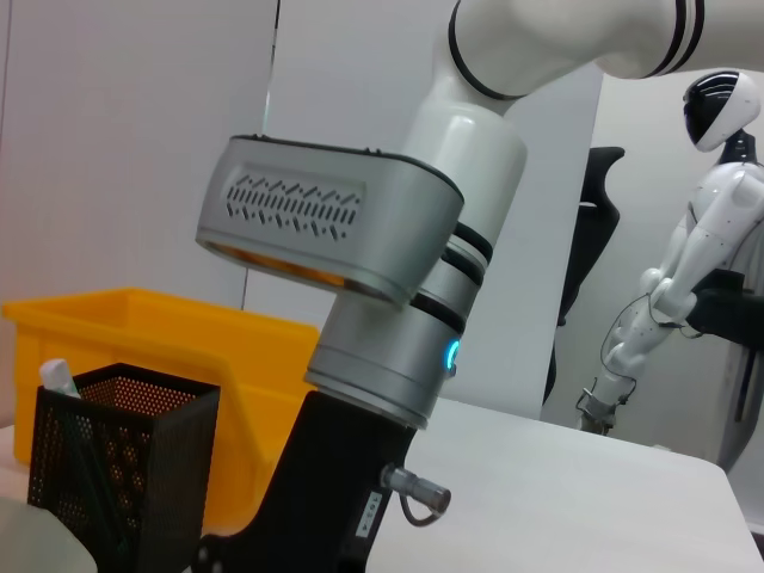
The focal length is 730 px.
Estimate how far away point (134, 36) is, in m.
0.672
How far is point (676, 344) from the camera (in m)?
2.363
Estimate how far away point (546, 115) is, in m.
0.828
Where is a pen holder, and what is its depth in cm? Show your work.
Location: (121, 454)
Edges: (32, 458), (207, 480)
Apparent size = √((207 - 32)² + (480 - 458)²) = 176 px
True size ≈ 9.6 cm
Depth = focal length · true size / apparent size = 730 · 9.6 / 176 = 39.8 cm
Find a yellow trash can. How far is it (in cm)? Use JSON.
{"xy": [253, 355], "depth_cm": 59.7}
